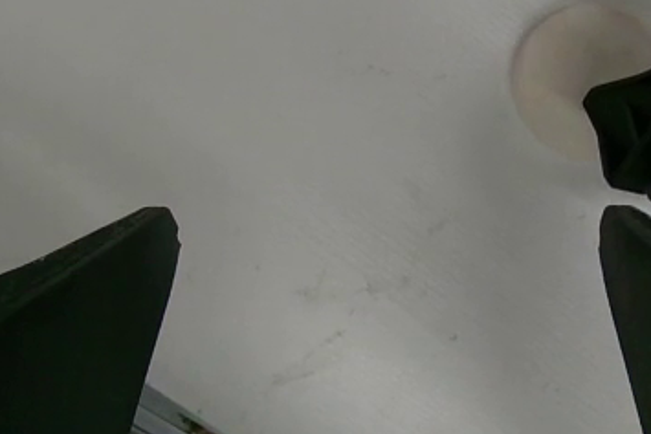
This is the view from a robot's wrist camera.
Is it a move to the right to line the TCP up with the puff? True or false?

True.

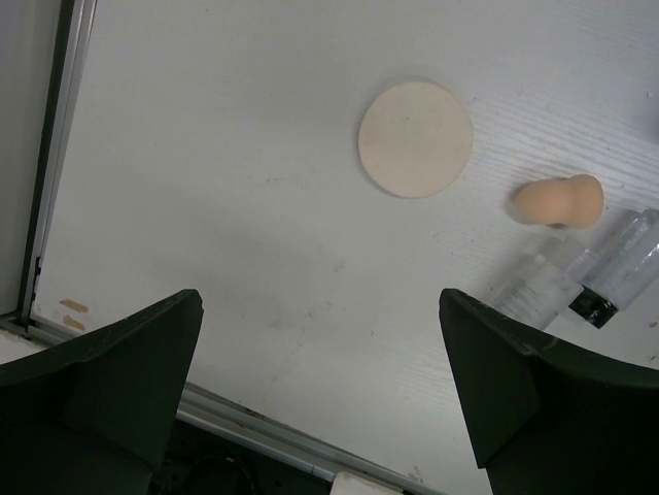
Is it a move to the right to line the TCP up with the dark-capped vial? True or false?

True.

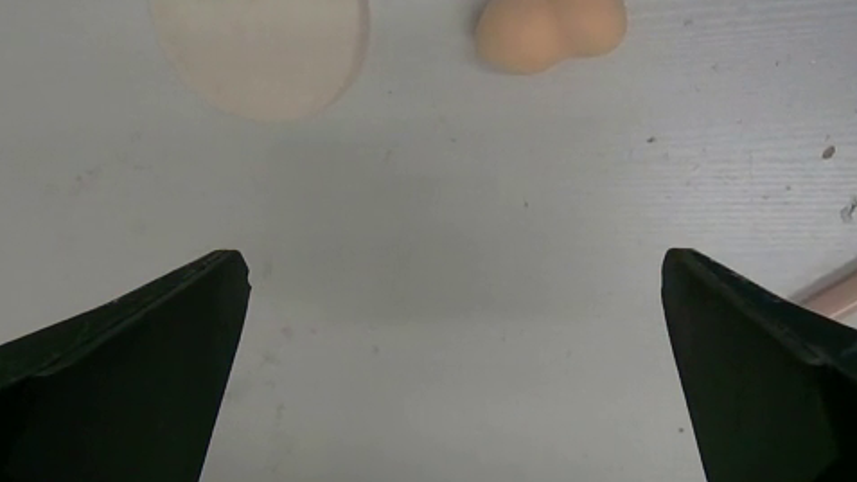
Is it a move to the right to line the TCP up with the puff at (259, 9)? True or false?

False.

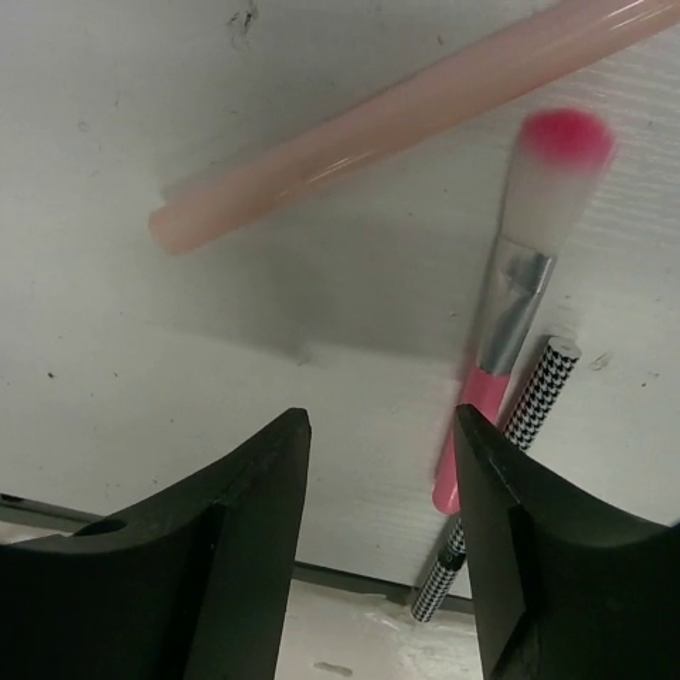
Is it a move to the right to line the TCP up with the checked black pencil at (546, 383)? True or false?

True.

